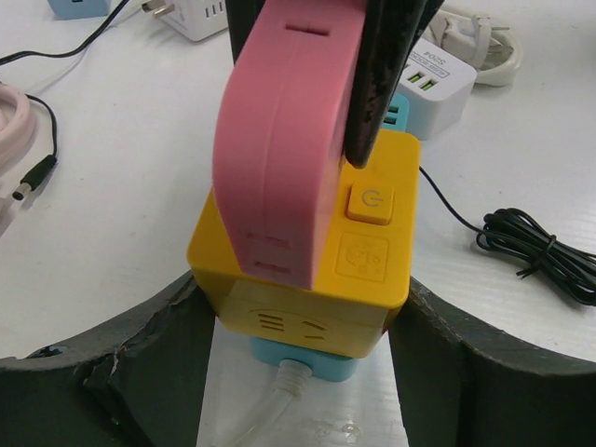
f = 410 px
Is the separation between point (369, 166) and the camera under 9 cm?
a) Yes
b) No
b)
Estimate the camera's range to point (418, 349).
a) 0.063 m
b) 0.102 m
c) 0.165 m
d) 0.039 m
b)
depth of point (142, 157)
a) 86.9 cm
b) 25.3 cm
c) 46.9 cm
b)
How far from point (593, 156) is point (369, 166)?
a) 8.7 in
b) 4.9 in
a)
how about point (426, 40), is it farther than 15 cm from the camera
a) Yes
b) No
a)
